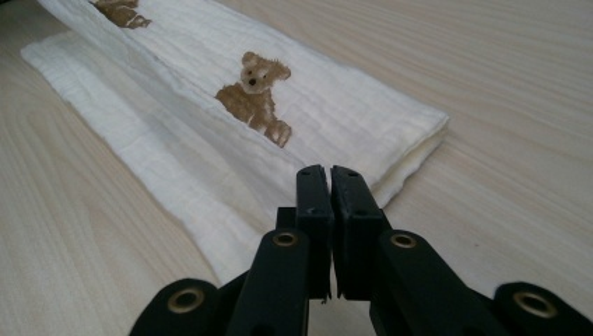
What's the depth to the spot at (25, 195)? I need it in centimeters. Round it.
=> 17
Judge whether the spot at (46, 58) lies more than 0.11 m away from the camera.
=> yes
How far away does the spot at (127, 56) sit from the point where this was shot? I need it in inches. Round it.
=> 8
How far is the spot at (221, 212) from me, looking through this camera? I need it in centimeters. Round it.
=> 15
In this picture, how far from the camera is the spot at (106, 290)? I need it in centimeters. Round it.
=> 13
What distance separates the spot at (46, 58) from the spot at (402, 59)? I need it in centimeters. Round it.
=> 27
